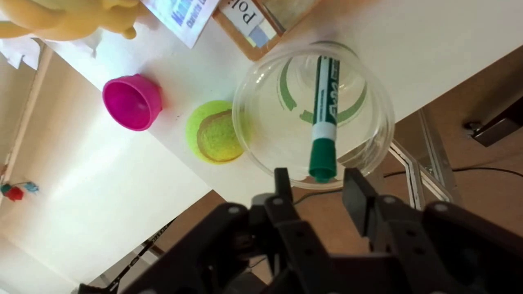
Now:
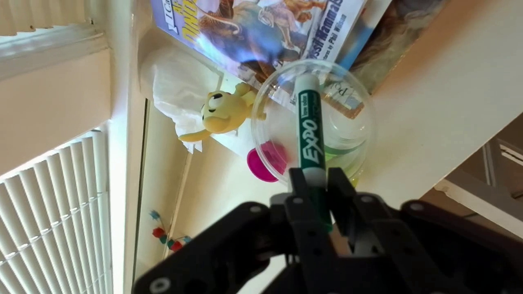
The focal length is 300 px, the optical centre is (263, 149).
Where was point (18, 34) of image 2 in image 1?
out of view
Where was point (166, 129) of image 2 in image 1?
hidden
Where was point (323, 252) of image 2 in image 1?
on the gripper
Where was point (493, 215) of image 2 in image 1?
hidden
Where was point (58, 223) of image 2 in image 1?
out of view
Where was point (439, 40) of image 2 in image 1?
out of view
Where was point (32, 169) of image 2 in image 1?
out of view
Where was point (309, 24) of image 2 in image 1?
out of view
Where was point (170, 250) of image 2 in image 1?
[8, 199]
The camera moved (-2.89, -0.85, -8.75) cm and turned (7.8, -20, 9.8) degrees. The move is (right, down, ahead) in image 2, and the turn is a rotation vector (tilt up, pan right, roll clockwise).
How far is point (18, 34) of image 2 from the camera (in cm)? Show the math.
Same point in image 1: out of view, so can't triangulate
Depth by eye ≈ 32.7 cm
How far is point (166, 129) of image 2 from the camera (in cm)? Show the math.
Same point in image 1: hidden, so can't triangulate
Depth by eye ≈ 89.0 cm
